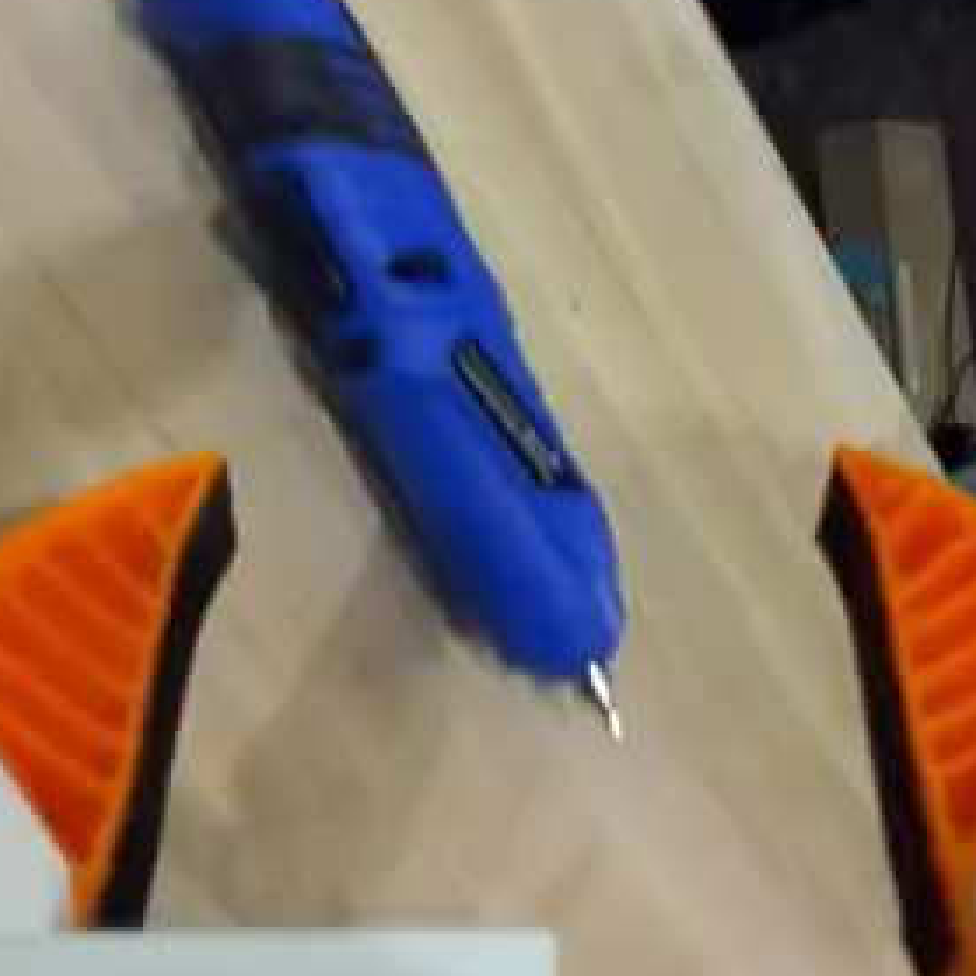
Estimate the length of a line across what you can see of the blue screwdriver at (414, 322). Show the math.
Physical span ≈ 3.3 cm
Edge pixels: (315, 373), (493, 283)
Span in the image = sqrt((493 - 315)^2 + (373 - 283)^2) = 199 px
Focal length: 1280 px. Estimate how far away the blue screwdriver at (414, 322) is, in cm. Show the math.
Depth = focal length * physical span / span in the image = 1280 * 3.3 / 199 = 21.2 cm
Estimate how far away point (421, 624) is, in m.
0.237
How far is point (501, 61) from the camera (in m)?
0.237
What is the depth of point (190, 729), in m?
0.206
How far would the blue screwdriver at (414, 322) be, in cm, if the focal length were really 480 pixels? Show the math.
Depth = focal length * physical span / span in the image = 480 * 3.3 / 199 = 8.0 cm
